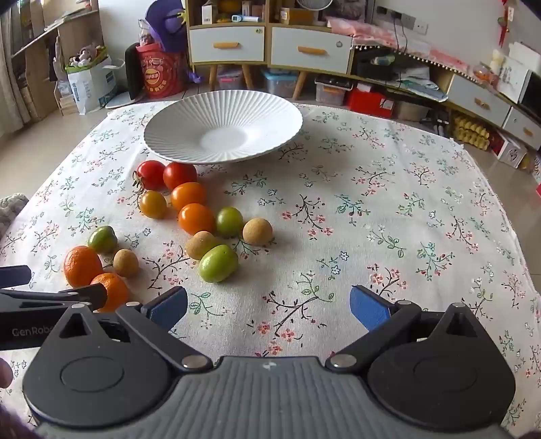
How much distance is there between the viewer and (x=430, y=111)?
3.373 ft

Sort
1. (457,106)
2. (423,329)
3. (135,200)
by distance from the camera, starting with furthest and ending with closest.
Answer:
(457,106)
(135,200)
(423,329)

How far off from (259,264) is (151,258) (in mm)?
103

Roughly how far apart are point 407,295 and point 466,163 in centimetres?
32.8

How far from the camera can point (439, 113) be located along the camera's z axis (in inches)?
38.56

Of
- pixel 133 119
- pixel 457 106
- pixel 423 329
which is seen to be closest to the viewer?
pixel 423 329

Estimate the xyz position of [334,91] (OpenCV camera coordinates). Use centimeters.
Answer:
(32.6, -68.1, 107.3)

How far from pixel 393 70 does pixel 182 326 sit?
50.38 inches

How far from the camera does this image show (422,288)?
205 millimetres

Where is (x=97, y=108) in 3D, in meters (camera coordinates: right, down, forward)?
(-1.080, -0.767, 1.181)

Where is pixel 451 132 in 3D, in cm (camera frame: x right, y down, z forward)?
(101.6, -54.1, 104.7)

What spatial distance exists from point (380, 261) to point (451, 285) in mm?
88

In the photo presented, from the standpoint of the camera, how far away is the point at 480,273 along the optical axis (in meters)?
0.208

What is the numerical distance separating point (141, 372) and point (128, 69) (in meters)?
1.472

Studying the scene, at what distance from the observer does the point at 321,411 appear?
3.9cm

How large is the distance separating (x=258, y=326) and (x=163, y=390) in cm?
15.1

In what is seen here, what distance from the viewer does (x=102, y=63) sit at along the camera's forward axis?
100.4cm

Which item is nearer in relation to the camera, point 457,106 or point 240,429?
point 240,429

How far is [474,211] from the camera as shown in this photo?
0.886ft

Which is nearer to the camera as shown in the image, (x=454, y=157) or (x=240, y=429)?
(x=240, y=429)

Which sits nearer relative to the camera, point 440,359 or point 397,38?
point 440,359

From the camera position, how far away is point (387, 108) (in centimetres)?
105.5

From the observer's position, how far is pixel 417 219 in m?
0.257
